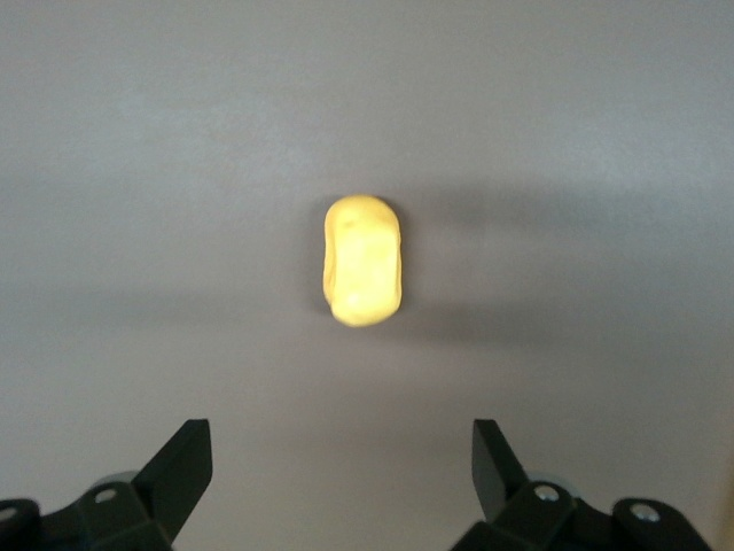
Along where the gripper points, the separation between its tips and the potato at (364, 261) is 0.123 m.
